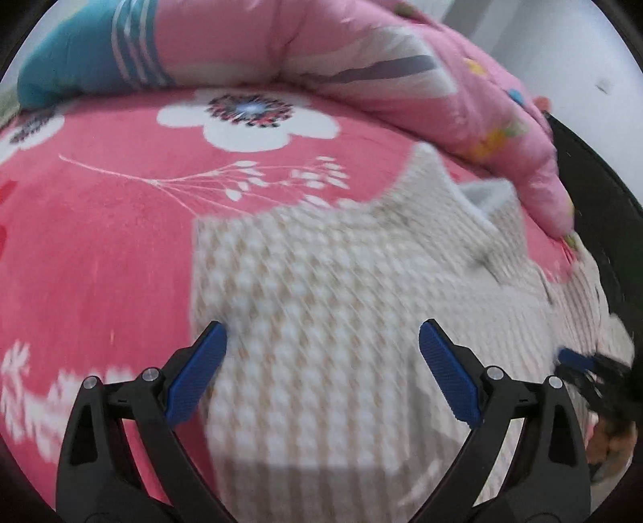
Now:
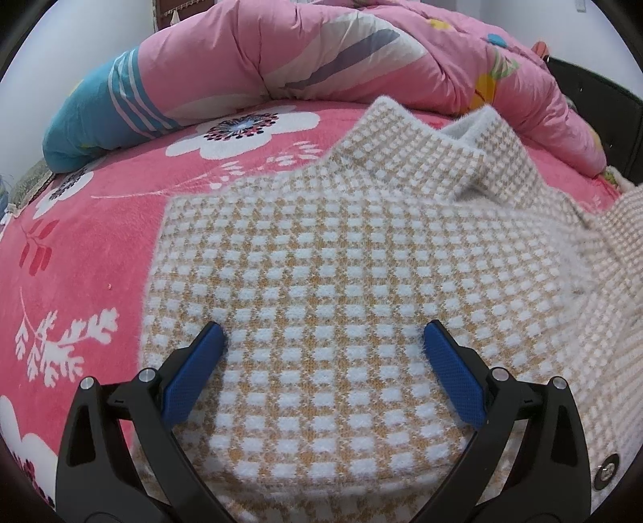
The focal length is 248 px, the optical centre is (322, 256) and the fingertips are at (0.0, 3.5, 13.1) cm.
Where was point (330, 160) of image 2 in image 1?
[378, 210]
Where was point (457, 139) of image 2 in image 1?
[479, 210]
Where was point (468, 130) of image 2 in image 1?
[486, 200]
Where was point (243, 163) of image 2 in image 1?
[263, 169]
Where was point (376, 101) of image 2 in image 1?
[420, 148]
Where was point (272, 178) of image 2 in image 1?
[311, 212]
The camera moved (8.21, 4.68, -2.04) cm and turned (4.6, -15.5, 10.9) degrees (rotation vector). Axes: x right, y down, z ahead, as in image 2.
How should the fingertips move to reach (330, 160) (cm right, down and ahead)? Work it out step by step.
Same point in image 1: (378, 210)
Lens distortion: small
Corrected for the turn = (378, 210) rotated by (-4.6, 15.5, -10.9) degrees = (444, 209)
Disparity in x = 444 − 330 = 114 px
Pixels from centre = 444 − 322 = 122 px
Depth = (focal length × move right − pixels from centre × move ahead) ÷ disparity = (248 × 8.21 − 122 × (-2.04)) ÷ 114 = (2036.08 − (-248.88)) ÷ 114 = 2284.96 ÷ 114 = 20.0 cm
Right of the camera ≈ 0.7 cm
Down from the camera ≈ -8.2 cm
Offset = (right, down, depth) − fingertips = (0.7, -8.2, 20.0) − (0.0, 3.5, 13.1) = (0.7, -11.7, 6.9) cm
Would closing now pinch that exact spot? no
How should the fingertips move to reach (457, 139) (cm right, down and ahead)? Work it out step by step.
Same point in image 1: (479, 210)
Lens distortion: significant, but it mostly cancels in the depth
Corrected for the turn = (479, 210) rotated by (-4.6, 15.5, -10.9) degrees = (577, 179)
Disparity in x = 577 − 457 = 120 px
Pixels from centre = 577 − 322 = 255 px
Depth = (focal length × move right − pixels from centre × move ahead) ÷ disparity = (248 × 8.21 − 255 × (-2.04)) ÷ 120 = (2036.08 − (-520.2)) ÷ 120 = 2556.28 ÷ 120 = 21.3 cm
Right of the camera ≈ 14.4 cm
Down from the camera ≈ -12.5 cm
Offset = (right, down, depth) − fingertips = (14.4, -12.5, 21.3) − (0.0, 3.5, 13.1) = (14.4, -16.0, 8.2) cm
Would closing now pinch that exact spot? no
